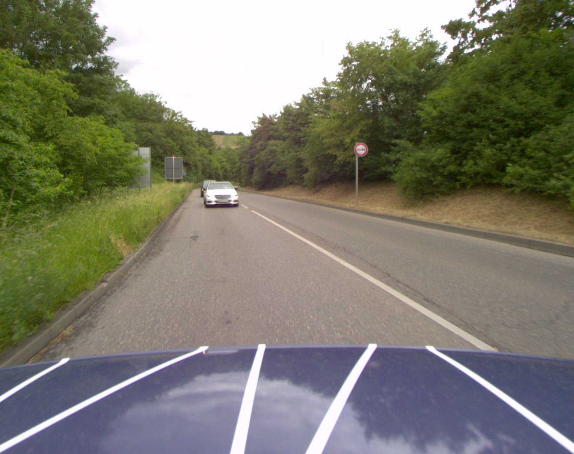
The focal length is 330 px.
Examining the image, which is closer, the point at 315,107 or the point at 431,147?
the point at 431,147

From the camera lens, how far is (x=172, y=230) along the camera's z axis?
35.2 feet

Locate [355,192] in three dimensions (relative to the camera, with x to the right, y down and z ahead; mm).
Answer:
(3831, -2023, 18996)

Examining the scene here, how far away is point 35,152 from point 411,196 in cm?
1165

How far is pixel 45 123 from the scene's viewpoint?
8.56m

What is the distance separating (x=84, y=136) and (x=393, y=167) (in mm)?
13460

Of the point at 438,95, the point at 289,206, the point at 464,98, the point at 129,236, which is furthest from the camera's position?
the point at 289,206

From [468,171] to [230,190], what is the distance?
1315 cm

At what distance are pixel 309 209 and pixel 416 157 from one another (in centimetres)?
614

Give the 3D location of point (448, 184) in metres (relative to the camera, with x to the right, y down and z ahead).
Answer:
(5.69, -1.55, 12.05)

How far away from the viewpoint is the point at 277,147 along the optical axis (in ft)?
117

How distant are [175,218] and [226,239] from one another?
5916mm

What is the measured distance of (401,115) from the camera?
49.0 ft

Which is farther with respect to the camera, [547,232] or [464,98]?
[464,98]

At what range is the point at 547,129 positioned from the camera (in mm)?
9346

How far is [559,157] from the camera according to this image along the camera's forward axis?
8261 mm

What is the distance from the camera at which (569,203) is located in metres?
7.70

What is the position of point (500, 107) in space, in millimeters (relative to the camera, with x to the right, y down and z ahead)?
(6014, -3417, 9395)

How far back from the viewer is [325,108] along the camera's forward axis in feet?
85.0

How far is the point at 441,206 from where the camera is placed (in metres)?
12.1

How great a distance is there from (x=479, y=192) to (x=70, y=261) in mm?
11709

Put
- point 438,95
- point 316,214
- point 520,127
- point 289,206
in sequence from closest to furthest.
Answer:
point 520,127 < point 438,95 < point 316,214 < point 289,206

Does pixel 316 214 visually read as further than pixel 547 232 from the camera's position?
Yes
